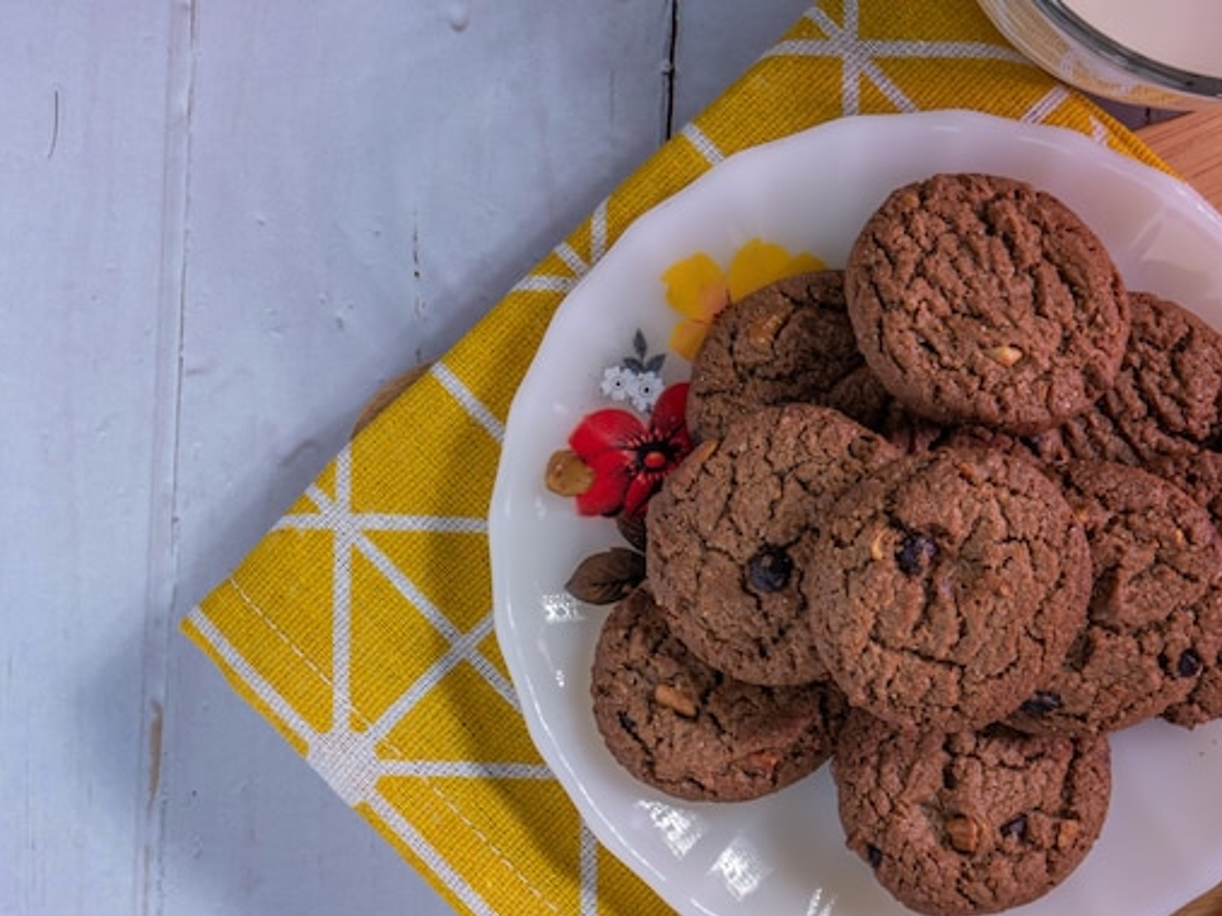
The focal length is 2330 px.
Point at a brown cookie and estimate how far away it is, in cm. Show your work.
Location: (948, 586)
Endpoints: (847, 695), (1047, 478)
Apparent size = sqrt((1047 - 847)^2 + (695 - 478)^2) = 295 px
Real size ≈ 5.6 cm
Depth = focal length * real size / apparent size = 2330 * 5.6 / 295 = 44.2 cm
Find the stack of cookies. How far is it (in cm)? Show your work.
Location: (955, 543)
Endpoints: (709, 796), (1187, 312)
Apparent size = sqrt((1187 - 709)^2 + (796 - 312)^2) = 680 px
Real size ≈ 13.4 cm
Depth = focal length * real size / apparent size = 2330 * 13.4 / 680 = 45.9 cm
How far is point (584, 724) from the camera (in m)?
0.493
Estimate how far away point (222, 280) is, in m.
0.549
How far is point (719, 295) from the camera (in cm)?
49.5
